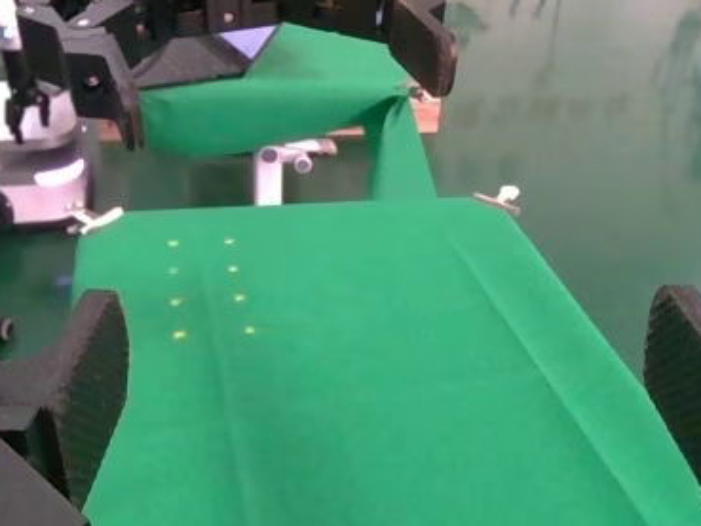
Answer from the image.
Prompt: Work out how far point (682, 188) is from the camera's viewpoint. Use metres.
Response: 2.47 m.

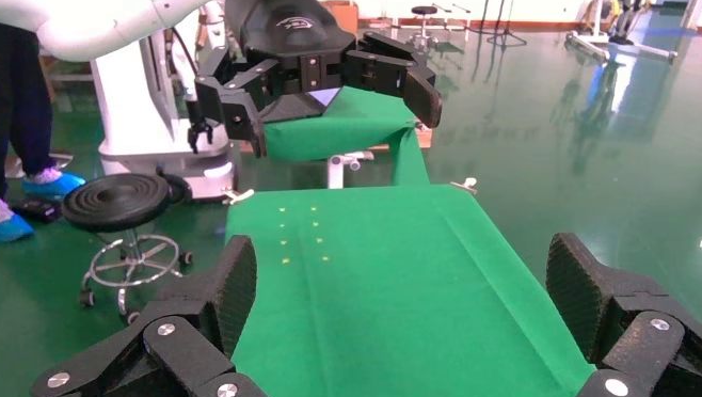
Prompt: Work out how far point (544, 231) is from the camera's viewpoint. Use metres.
Response: 2.02 m.

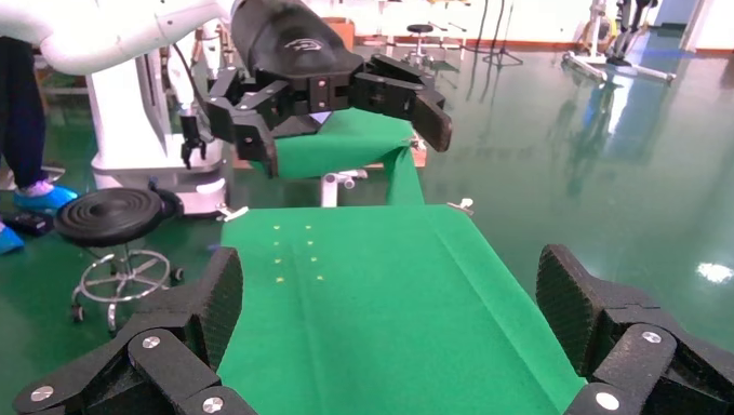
Prompt: Work out how far point (698, 236) is from the camera's viewpoint. Use metres.
Response: 2.22 m.

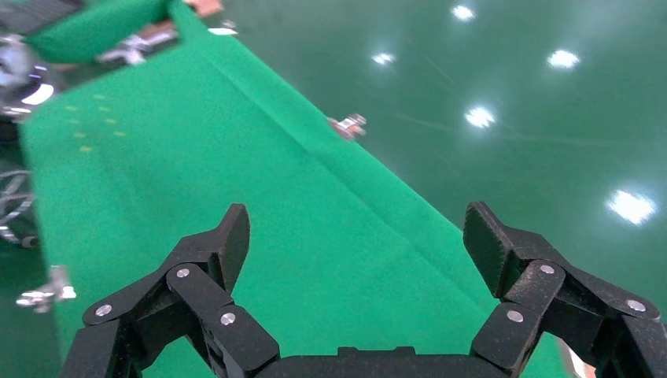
Prompt: Work out how far point (327, 103) is from the camera's viewpoint. Use metres.
Response: 0.75 m.

